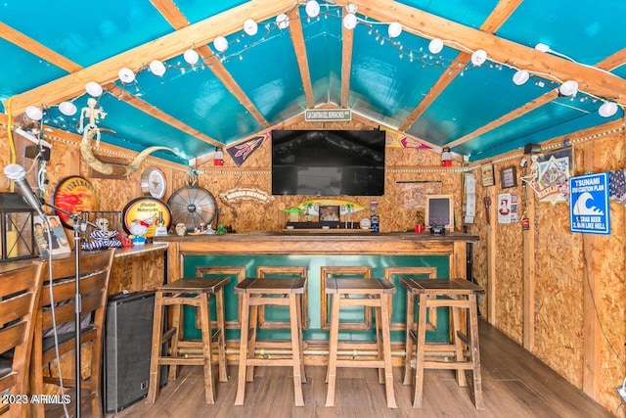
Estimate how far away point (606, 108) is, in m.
1.889
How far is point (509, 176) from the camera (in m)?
3.393
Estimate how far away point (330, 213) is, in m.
4.754
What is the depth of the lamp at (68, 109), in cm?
202.9
